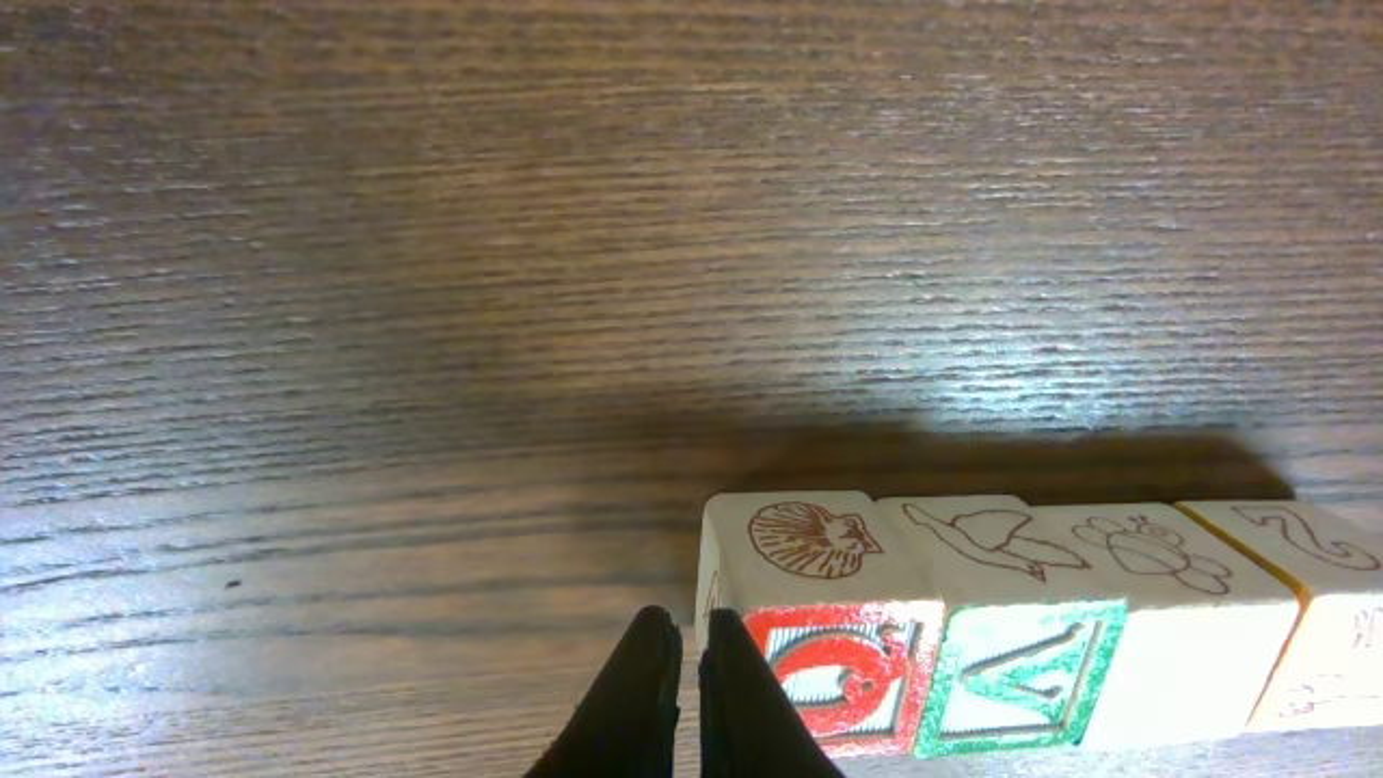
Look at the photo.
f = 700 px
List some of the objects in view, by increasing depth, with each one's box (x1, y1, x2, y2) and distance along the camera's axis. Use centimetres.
wooden alphabet block: [696, 493, 944, 756], 9.8 cm
wooden alphabet block: [875, 497, 1126, 759], 10.3 cm
wooden alphabet block: [1035, 504, 1299, 748], 10.7 cm
wooden alphabet block: [1178, 501, 1383, 730], 11.4 cm

